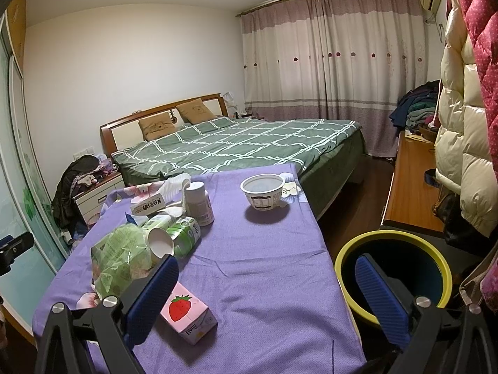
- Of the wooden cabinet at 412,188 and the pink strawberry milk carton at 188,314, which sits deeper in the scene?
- the wooden cabinet
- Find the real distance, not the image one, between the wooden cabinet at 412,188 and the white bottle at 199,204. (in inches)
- approx. 34.2 in
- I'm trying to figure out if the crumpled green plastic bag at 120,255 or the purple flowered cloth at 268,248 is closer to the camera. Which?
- the crumpled green plastic bag
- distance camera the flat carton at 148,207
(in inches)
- approx. 15.0 in
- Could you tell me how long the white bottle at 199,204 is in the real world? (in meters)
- approx. 0.092 m
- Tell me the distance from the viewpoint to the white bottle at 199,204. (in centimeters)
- approx. 40.7 cm
